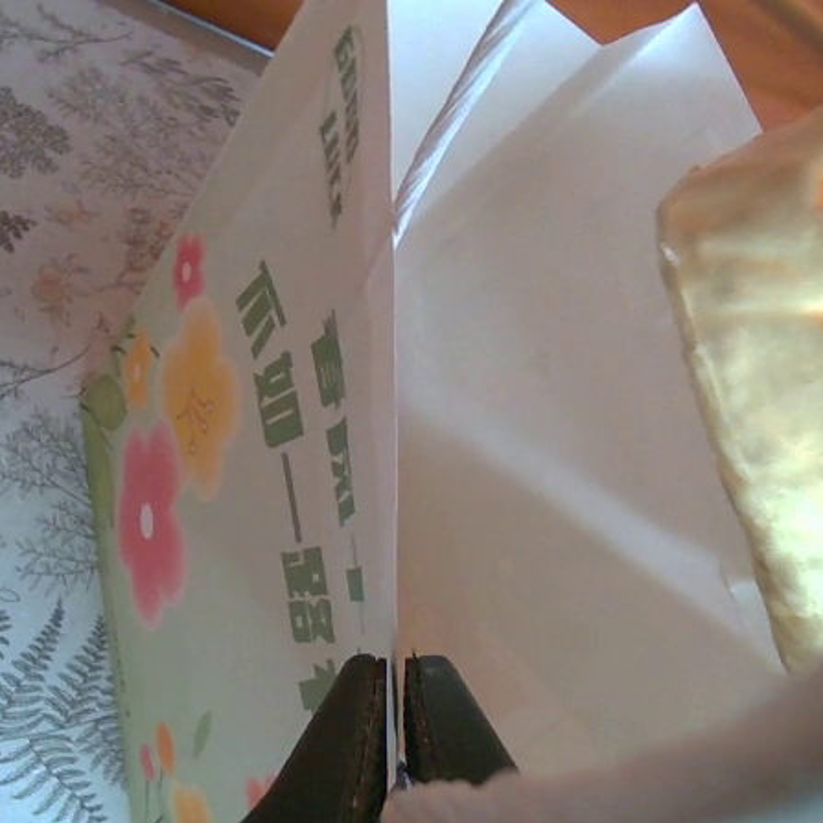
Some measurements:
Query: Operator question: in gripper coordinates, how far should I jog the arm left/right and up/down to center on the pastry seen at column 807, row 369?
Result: right by 6.2 centimetres, then up by 3.4 centimetres
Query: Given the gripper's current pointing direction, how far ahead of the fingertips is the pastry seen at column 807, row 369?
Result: 3.1 centimetres
